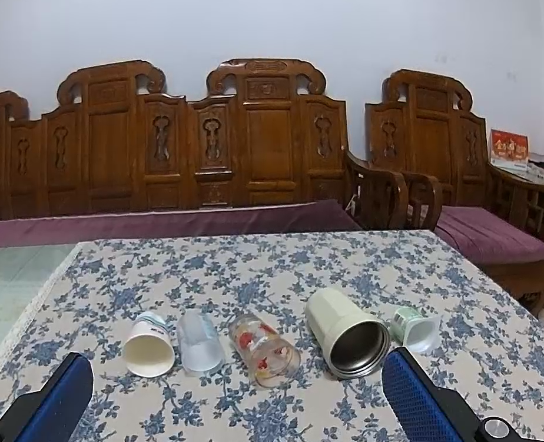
### Depth of the cream steel tumbler at (347, 341) from the viewer?
about 0.47 metres

### Depth of the white paper cup at (149, 345) from the viewer?
about 0.44 metres

### Depth of the small pale green cup at (416, 329) from the viewer?
about 0.49 metres

### Depth of the carved wooden bench at (151, 158) from the viewer?
about 1.50 metres

### Depth of point (111, 152) from the viewer?
about 1.48 metres

### Depth of point (162, 173) from the viewer?
about 1.52 metres

### So how far is the small pale green cup at (416, 329) from the cream steel tumbler at (347, 341)?
about 0.11 metres

### Please compute the straight-line distance between point (176, 245) and the white paper cup at (149, 345).
about 0.45 metres

